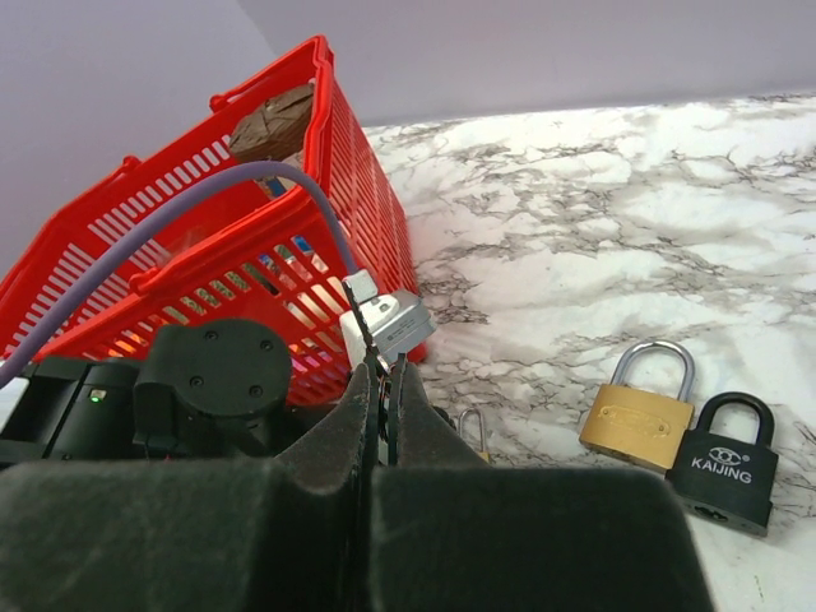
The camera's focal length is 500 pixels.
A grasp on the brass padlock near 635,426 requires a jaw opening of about 0.062 m.
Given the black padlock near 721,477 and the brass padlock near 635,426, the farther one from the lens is the brass padlock.
